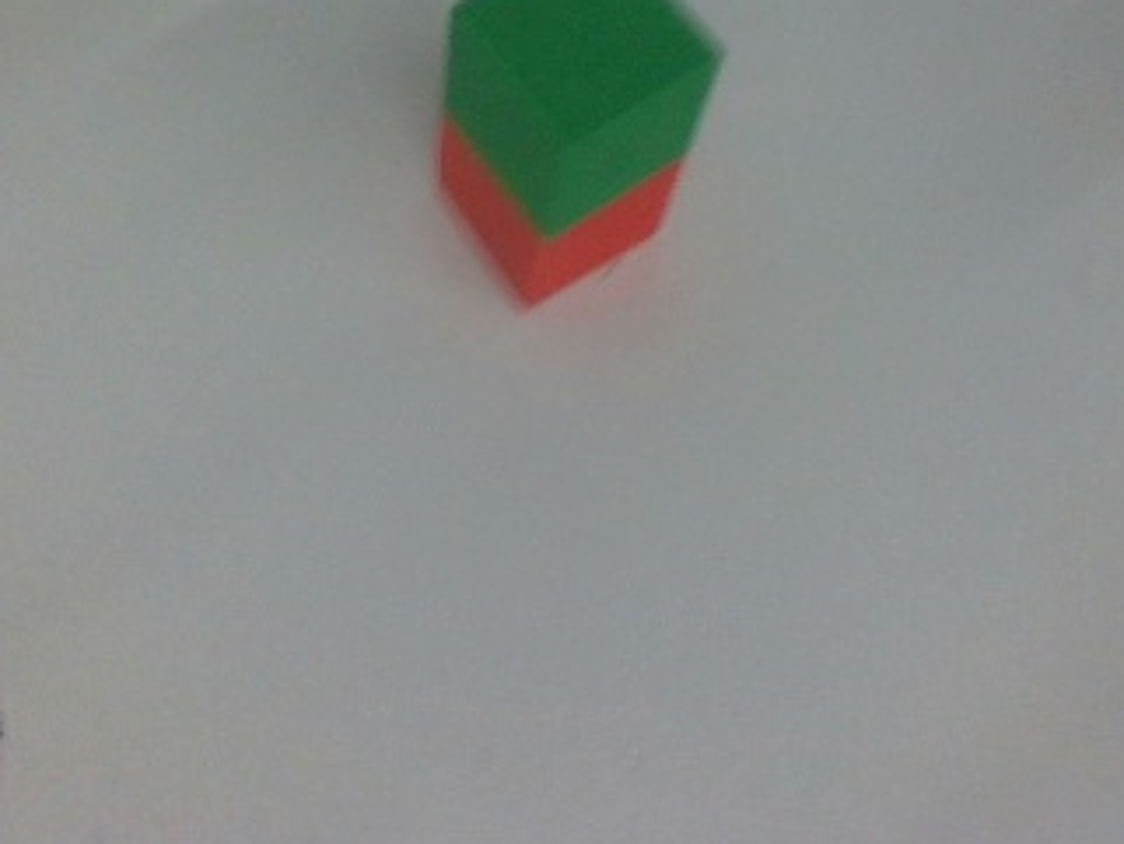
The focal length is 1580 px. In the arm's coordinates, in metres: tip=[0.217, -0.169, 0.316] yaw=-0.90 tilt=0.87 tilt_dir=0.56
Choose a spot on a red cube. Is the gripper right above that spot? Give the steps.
Red cube: pixel (551, 229)
Spot straight below the gripper: below the image
Gap right in the image: about 0.030 m
Gap up in the image: about 0.165 m
Image right, in the arm's axes = (cos(yaw), sin(yaw)) = (cos(-0.90), sin(-0.90)) = (0.622, -0.783)
Image up, in the arm's axes = (-sin(yaw), cos(yaw)) = (0.783, 0.622)
Move = gap right * image right + gap up * image up = 0.030 * (0.622, -0.783) + 0.165 * (0.783, 0.622) = (0.148, 0.079) m
Goal = tip + move = (0.217, -0.169) + (0.148, 0.079) = (0.365, -0.090) m
Length of the move = sqrt(0.148^2 + 0.079^2) = 0.168 m
Lined up (within 0.02 m)? 0.168 >= 0.02, so no
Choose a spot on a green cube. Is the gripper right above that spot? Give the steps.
Green cube: pixel (583, 75)
Spot straight below the gripper: below the image
Gap right in the image: about 0.034 m
Gap up in the image: about 0.184 m
Image right, in the arm's axes = (cos(yaw), sin(yaw)) = (cos(-0.90), sin(-0.90)) = (0.622, -0.783)
Image up, in the arm's axes = (-sin(yaw), cos(yaw)) = (0.783, 0.622)
Move = gap right * image right + gap up * image up = 0.034 * (0.622, -0.783) + 0.184 * (0.783, 0.622) = (0.165, 0.088) m
Goal = tip + move = (0.217, -0.169) + (0.165, 0.088) = (0.382, -0.081) m
Length of the move = sqrt(0.165^2 + 0.088^2) = 0.187 m
Lined up (within 0.02 m)? 0.187 >= 0.02, so no
